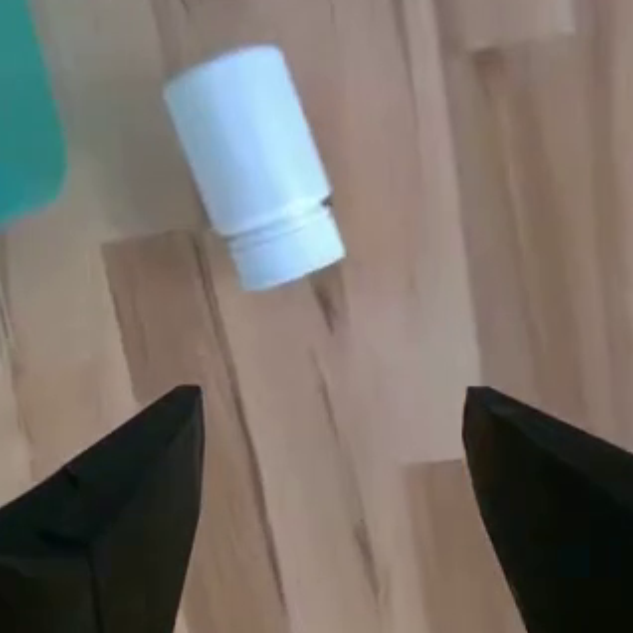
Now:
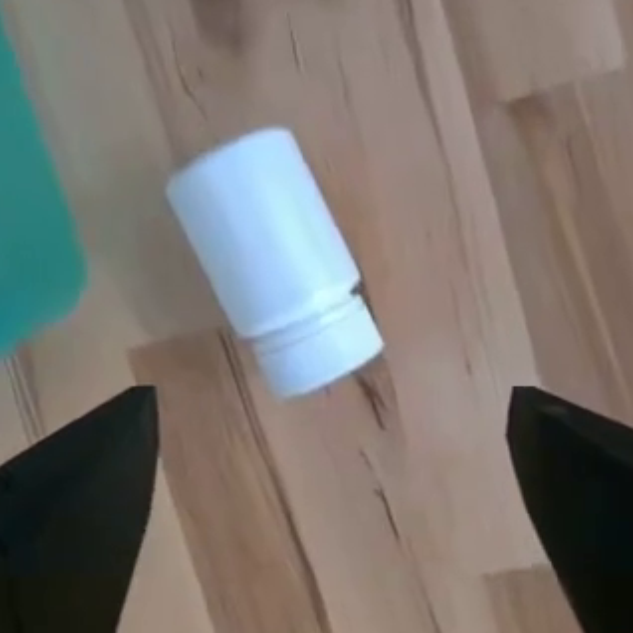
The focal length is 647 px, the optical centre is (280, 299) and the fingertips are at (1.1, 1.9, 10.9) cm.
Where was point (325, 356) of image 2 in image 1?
[294, 255]
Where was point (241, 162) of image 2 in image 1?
[238, 72]
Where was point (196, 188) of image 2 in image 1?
[192, 92]
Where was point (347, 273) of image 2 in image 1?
[320, 186]
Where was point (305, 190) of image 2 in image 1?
[291, 105]
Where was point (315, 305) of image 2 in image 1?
[291, 210]
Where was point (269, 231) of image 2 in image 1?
[257, 138]
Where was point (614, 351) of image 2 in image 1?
[535, 282]
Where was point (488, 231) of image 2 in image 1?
[443, 165]
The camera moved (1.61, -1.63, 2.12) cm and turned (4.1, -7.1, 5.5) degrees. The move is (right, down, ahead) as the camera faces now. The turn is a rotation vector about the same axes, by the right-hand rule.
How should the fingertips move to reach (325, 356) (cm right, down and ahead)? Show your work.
In image 1: (294, 255)
Lens distortion: small
Corrected for the turn = (294, 255) rotated by (-4.1, 7.1, -5.5) degrees = (373, 296)
Shift in y = 296 - 356 = -60 px
Pixels from centre = 296 - 299 = -3 px
Depth = (focal length * move down - pixels from centre * move ahead) / shift = (647 * (-1.63) - (-3) * 2.12) / (-60) = (-1054.61 - (-6.36)) / (-60) = -1048.25 / (-60) = 17.5 cm
Right of the camera = (x - centre x) * depth / focal length = (325 - 280) * 17.5 / 647 = 1.2 cm
Down from the camera = (y - centre y) * depth / focal length = (356 - 299) * 17.5 / 647 = 1.5 cm
Offset = (right, down, depth) - fingertips = (1.2, 1.5, 17.5) - (1.1, 1.9, 10.9) = (0.1, -0.4, 6.6) cm
Between the fingers? no
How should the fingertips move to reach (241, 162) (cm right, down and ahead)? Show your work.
In image 1: (238, 72)
Lens distortion: small
Corrected for the turn = (238, 72) rotated by (-4.1, 7.1, -5.5) degrees = (299, 124)
Shift in x = 299 - 241 = 58 px
Pixels from centre = 299 - 280 = 19 px
Depth = (focal length * move right - pixels from centre * move ahead) / shift = (647 * 1.61 - 19 * 2.12) / 58 = (1041.67 - 40.28) / 58 = 1001.39 / 58 = 17.3 cm
Right of the camera = (x - centre x) * depth / focal length = (241 - 280) * 17.3 / 647 = -1.0 cm
Down from the camera = (y - centre y) * depth / focal length = (162 - 299) * 17.3 / 647 = -3.7 cm
Offset = (right, down, depth) - fingertips = (-1.0, -3.7, 17.3) - (1.1, 1.9, 10.9) = (-2.1, -5.6, 6.4) cm
Between the fingers? no
